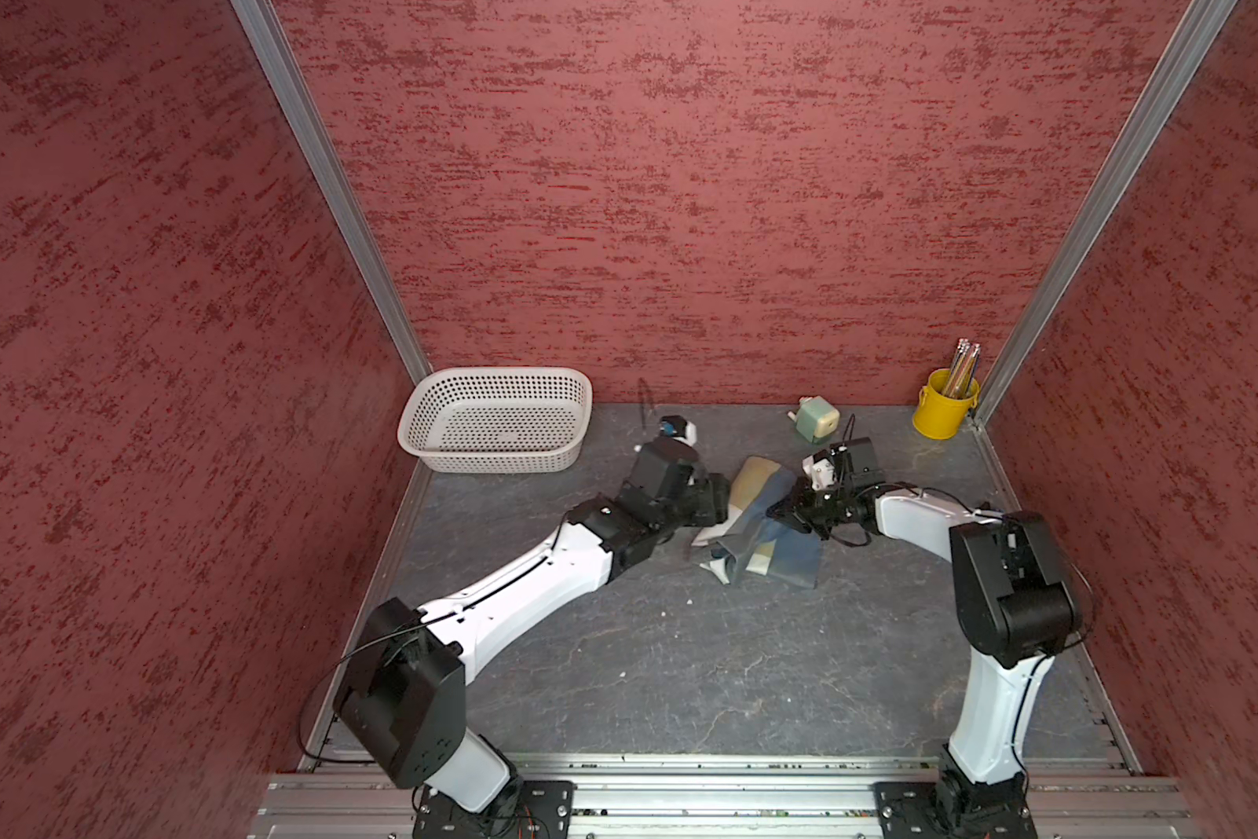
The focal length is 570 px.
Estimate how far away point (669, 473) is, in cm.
62.6
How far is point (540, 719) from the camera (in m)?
0.83
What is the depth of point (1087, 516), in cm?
95.2
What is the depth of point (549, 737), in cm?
81.7
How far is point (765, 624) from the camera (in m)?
0.93
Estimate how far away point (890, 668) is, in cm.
88.4
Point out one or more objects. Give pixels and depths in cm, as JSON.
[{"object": "blue beige white patchwork pillowcase", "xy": [747, 540], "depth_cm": 93.5}, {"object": "green pencil sharpener", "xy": [815, 419], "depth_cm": 112.3}, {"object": "white perforated plastic basket", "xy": [525, 417], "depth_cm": 121.1}]
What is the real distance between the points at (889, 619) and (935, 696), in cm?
13.0
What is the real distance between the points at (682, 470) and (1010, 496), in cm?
85.2
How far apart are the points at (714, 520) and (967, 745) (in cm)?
38.6
